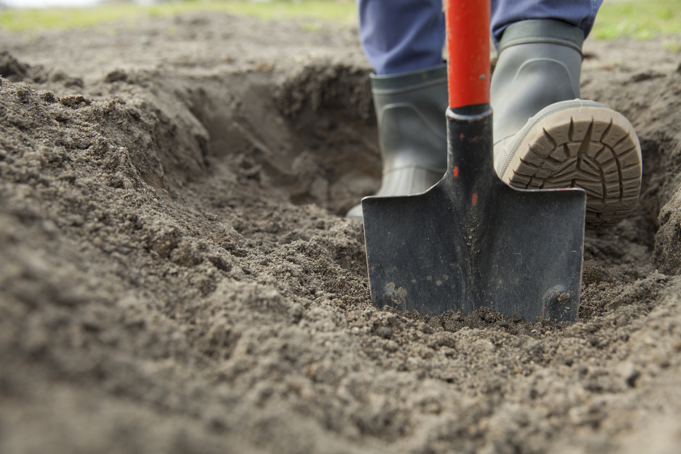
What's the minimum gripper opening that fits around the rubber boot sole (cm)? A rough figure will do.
12
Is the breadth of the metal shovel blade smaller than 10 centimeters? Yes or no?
No.
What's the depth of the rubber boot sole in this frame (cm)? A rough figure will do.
50
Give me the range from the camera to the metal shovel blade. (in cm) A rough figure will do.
52
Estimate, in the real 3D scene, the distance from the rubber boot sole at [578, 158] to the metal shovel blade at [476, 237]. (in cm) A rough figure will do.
12
